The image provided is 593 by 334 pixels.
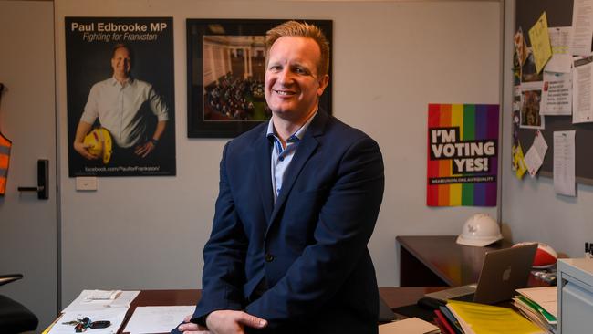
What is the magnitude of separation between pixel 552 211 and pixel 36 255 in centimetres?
295

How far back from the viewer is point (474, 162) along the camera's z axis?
12.0ft

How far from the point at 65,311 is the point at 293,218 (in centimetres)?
89

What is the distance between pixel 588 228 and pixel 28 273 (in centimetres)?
311

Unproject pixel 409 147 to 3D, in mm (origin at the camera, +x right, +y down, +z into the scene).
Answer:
(695, -121, 3664)

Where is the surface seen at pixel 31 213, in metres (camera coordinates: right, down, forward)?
(-1.60, 0.28, 3.59)

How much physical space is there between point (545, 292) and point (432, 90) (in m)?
2.01

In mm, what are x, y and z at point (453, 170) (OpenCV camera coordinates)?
(971, 20, 3664)

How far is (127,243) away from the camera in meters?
3.64

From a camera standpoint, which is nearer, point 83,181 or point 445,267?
point 445,267

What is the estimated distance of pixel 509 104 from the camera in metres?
3.52

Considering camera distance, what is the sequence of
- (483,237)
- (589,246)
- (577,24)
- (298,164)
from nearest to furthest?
(298,164) → (589,246) → (577,24) → (483,237)

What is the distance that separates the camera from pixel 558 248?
2.89 meters

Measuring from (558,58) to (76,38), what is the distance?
2.67m

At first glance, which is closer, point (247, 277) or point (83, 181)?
point (247, 277)

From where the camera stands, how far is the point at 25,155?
3.58 m

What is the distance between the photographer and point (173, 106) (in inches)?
141

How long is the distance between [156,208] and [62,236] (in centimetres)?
59

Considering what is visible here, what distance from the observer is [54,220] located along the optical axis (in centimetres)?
361

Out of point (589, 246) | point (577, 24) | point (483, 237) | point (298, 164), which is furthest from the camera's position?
point (483, 237)

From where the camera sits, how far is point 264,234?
157cm

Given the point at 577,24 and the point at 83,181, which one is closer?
the point at 577,24

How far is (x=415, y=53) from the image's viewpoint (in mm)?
3625
